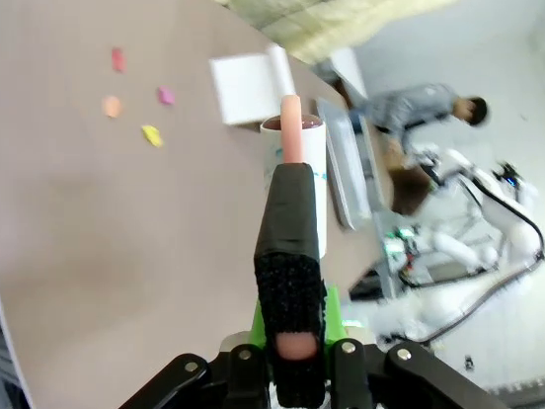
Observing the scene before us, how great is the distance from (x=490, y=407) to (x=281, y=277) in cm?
6.7

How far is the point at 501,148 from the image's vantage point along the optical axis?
3552 millimetres

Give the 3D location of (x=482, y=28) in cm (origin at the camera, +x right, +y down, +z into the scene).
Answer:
(241.1, -210.3, 331.2)

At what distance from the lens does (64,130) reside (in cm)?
27.2

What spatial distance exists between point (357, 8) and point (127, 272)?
804mm

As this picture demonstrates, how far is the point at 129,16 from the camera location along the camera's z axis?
36.3 centimetres

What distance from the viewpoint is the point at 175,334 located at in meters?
0.338

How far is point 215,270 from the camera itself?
424 millimetres

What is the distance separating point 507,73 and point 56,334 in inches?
187.16

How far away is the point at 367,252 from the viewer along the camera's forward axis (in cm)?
111.1

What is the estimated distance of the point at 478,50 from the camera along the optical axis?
3.662 metres

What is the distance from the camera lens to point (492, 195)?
42.16 inches

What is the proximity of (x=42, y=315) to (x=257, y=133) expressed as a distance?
1.489ft

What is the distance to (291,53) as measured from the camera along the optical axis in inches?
35.24

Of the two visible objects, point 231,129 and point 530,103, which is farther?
point 530,103

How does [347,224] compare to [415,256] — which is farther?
[415,256]

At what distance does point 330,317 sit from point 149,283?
0.249m

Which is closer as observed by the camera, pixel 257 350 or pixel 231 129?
pixel 257 350

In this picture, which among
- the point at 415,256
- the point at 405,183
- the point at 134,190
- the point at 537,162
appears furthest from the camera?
the point at 537,162

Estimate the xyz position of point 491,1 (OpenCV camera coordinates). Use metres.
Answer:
(2.252, -2.178, 2.822)

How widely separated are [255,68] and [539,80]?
4448mm

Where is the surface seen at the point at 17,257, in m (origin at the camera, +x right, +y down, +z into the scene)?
(-0.188, 0.036, 0.214)

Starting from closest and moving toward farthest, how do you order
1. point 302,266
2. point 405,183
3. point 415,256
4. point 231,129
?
1. point 302,266
2. point 231,129
3. point 405,183
4. point 415,256
